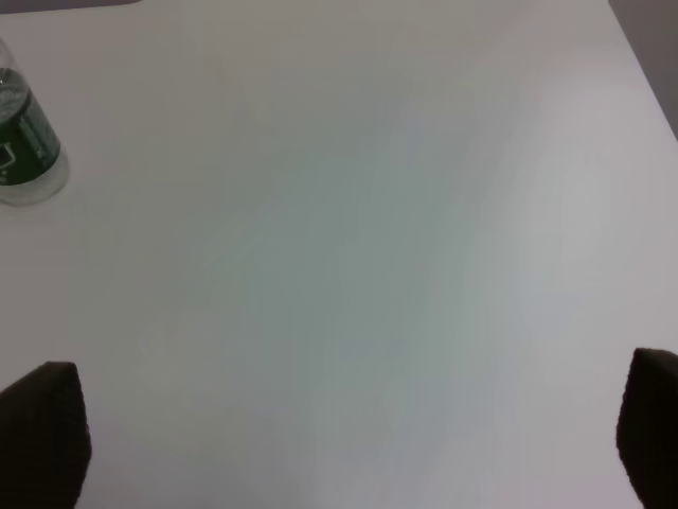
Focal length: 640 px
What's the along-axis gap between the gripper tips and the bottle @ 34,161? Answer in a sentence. Measured along the approach axis, the fingertips are short of the bottle @ 34,161 by 0.260 meters.
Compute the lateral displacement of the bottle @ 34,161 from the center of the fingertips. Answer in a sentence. The horizontal offset in the image from the tool tip to the bottle @ 34,161 is 0.175 meters left.
